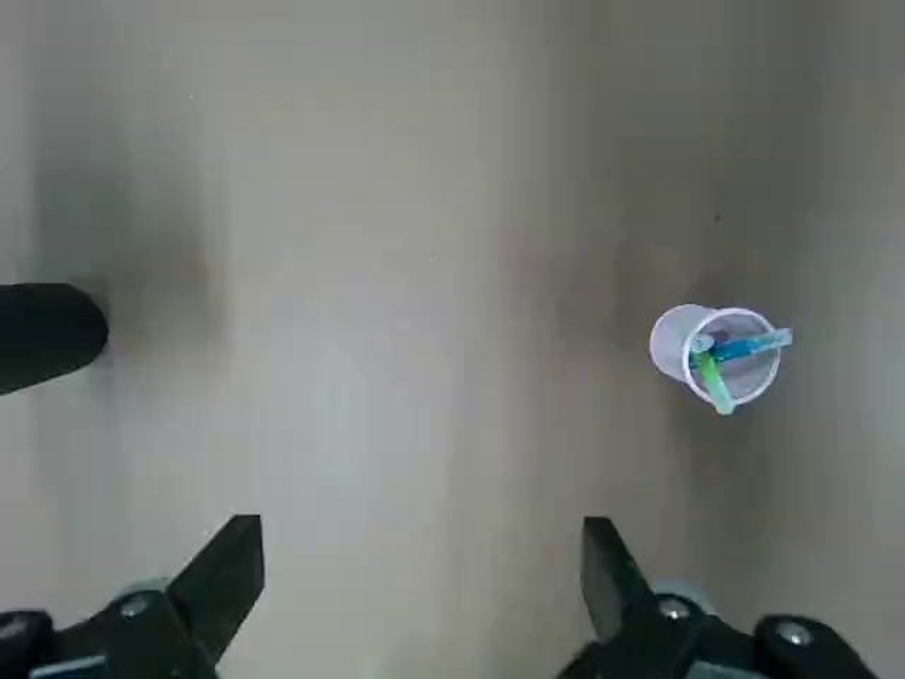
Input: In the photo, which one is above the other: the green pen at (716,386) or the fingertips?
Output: the green pen at (716,386)
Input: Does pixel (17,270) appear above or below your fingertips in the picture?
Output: above
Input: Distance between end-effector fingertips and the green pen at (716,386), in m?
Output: 0.429
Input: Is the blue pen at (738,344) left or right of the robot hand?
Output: right
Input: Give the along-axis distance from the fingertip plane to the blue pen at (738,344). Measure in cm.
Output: 35.7
